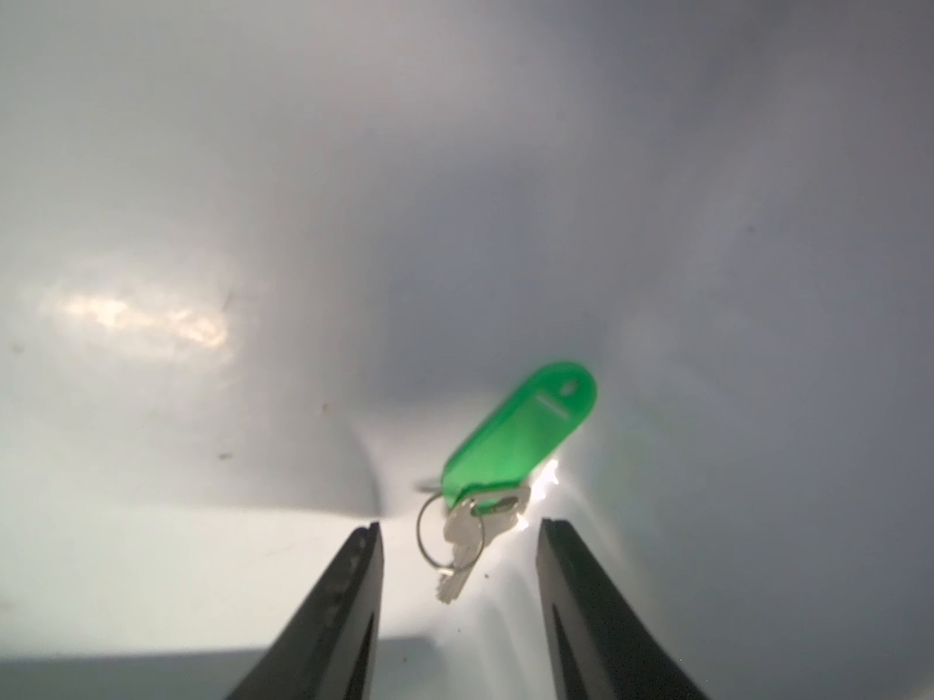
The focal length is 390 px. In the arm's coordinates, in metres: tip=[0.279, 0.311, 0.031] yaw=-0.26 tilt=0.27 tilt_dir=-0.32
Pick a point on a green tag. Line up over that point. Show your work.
Green tag: at (549, 406)
Where the gripper would land: (452, 512)
Offset right in the picture ≈ 0.024 m
Offset up in the picture ≈ 0.029 m
Picture right, in the arm's axes = (cos(yaw), sin(yaw)) = (cos(-0.26), sin(-0.26)) = (0.966, -0.257)
Picture up, in the arm's axes = (-sin(yaw), cos(yaw)) = (0.257, 0.966)
Move = offset right × picture right + offset up × picture up = 0.024 × (0.966, -0.257) + 0.029 × (0.257, 0.966) = (0.031, 0.022) m
Goal = tip + move = (0.279, 0.311) + (0.031, 0.022) = (0.310, 0.333) m
Length of the move = √(0.031² + 0.022²) = 0.038 m
Lined up already (within 0.02 m)? 0.038 ≥ 0.02, so no
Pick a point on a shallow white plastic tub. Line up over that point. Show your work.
Shallow white plastic tub: at (257, 227)
Where the gripper would land: (452, 512)
Offset right in the picture ≈ -0.033 m
Offset up in the picture ≈ 0.075 m
Picture right, in the arm's axes = (cos(yaw), sin(yaw)) = (cos(-0.26), sin(-0.26)) = (0.966, -0.257)
Picture up, in the arm's axes = (-sin(yaw), cos(yaw)) = (0.257, 0.966)
Move = offset right × picture right + offset up × picture up = -0.033 × (0.966, -0.257) + 0.075 × (0.257, 0.966) = (-0.013, 0.081) m
Goal = tip + move = (0.279, 0.311) + (-0.013, 0.081) = (0.266, 0.392) m
Length of the move = √((-0.013)² + 0.081²) = 0.082 m
Lined up already (within 0.02 m)? 0.082 ≥ 0.02, so no
